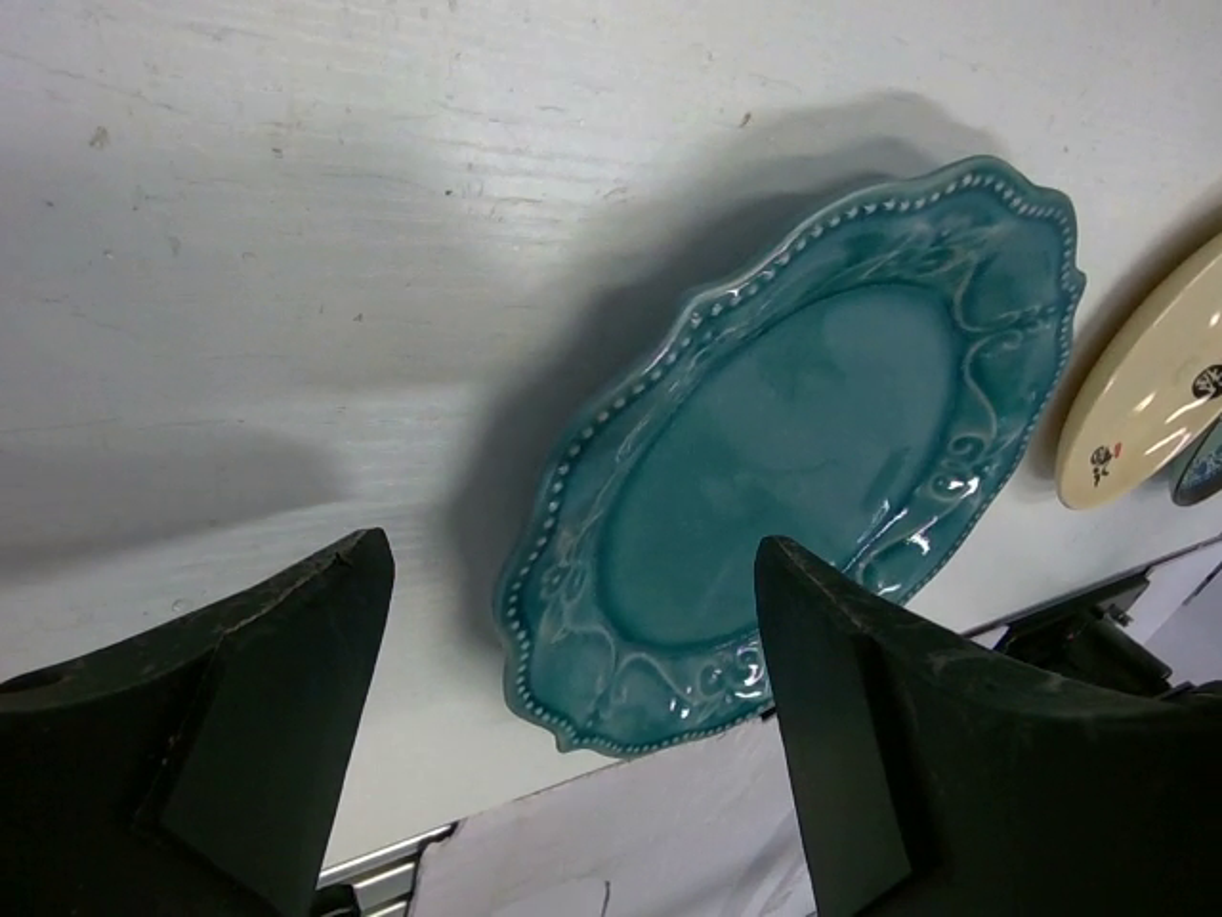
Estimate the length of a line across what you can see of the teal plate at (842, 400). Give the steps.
True span ≈ 18.8 cm
Opposite edges: (539, 722), (1045, 189)
Span in pixels = √((1045 - 539)² + (722 - 189)²) = 735 px
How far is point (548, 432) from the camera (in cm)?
17.9
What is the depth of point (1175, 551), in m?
0.595
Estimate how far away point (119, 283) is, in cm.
11.5
